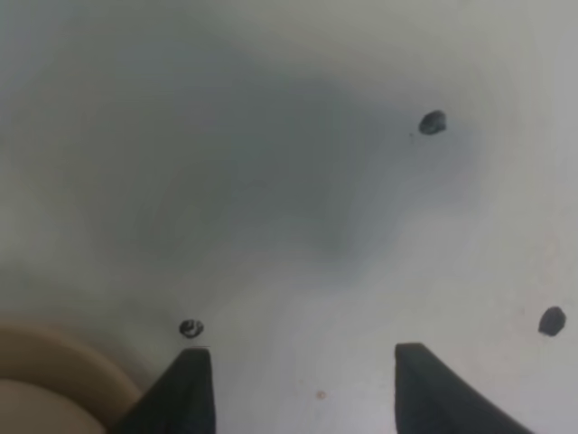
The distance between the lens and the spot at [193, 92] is 16.1 cm.
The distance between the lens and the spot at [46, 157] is 16.3 cm.
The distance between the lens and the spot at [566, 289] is 16.7 cm.
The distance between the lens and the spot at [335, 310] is 17.1 cm.
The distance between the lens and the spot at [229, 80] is 16.1 cm.
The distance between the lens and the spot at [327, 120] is 16.3 cm.
